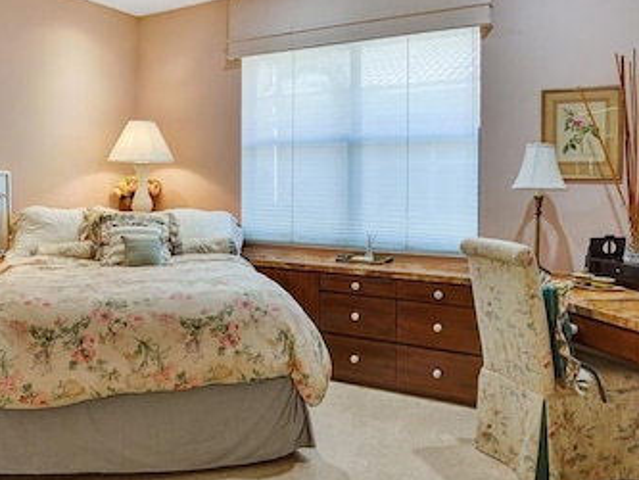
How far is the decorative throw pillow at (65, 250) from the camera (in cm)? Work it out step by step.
Opposite edges: (37, 250), (94, 250)
Real span ≈ 36.3 cm
Apparent span = 94 − 37 = 57 px
Focal length ≈ 590 px
Distance = focal length × real span ÷ apparent span = 590 × 36.3 ÷ 57 = 375.7 cm
